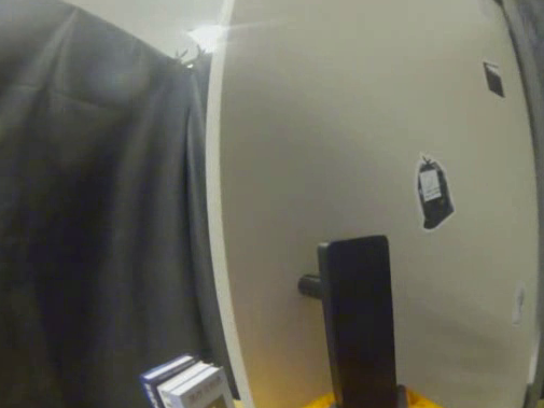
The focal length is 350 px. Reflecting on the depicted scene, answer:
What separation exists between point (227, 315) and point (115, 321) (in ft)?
3.046

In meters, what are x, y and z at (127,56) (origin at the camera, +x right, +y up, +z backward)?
(-0.510, 0.550, -0.988)

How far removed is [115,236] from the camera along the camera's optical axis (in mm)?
945

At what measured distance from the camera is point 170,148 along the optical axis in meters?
1.146

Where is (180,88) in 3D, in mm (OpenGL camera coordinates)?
(-357, 476, -1199)

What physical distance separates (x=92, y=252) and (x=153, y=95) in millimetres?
589

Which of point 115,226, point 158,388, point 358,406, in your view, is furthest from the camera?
point 115,226

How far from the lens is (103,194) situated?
0.936m

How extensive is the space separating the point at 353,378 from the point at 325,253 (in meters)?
0.055

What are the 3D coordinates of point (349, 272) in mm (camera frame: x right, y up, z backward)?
(27, -28, -120)

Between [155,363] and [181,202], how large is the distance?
569mm

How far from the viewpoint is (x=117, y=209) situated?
96.4cm

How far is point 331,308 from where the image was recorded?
11.6cm

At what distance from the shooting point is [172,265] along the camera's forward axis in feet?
3.512

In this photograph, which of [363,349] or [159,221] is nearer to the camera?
[363,349]

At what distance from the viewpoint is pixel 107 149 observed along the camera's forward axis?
95.1cm

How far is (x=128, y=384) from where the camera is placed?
83.6 centimetres

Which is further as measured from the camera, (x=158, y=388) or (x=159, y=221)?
(x=159, y=221)

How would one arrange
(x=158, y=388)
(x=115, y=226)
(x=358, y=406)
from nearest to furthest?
(x=358, y=406), (x=158, y=388), (x=115, y=226)

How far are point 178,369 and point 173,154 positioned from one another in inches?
30.15

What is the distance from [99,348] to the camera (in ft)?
2.696

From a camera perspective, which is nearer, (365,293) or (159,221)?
(365,293)

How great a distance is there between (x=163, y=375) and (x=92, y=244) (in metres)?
0.465
